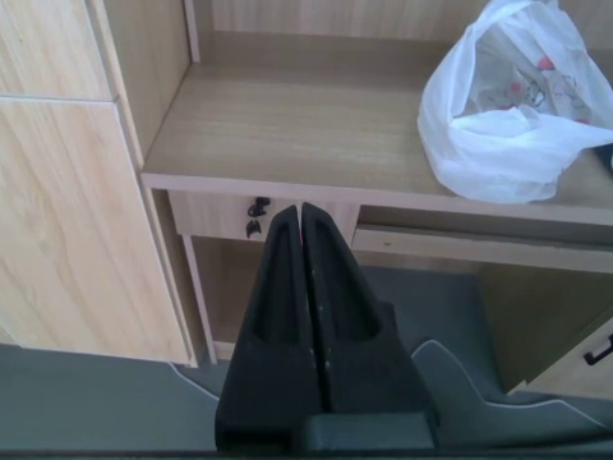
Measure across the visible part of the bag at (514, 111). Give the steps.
Physical size ~ 22.0 cm
Opposite edges: (457, 42), (562, 169)
Size in the image = sqrt((562 - 457)**2 + (169 - 42)**2) = 165 px
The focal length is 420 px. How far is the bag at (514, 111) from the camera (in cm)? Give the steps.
Distance from the camera = focal length * physical size / size in the image = 420 * 22.0 / 165 = 56.0 cm
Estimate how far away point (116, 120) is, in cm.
52.2
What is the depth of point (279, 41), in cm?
83.8
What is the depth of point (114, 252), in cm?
72.7
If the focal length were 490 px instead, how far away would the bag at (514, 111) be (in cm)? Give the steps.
Distance from the camera = focal length * physical size / size in the image = 490 * 22.0 / 165 = 65.3 cm
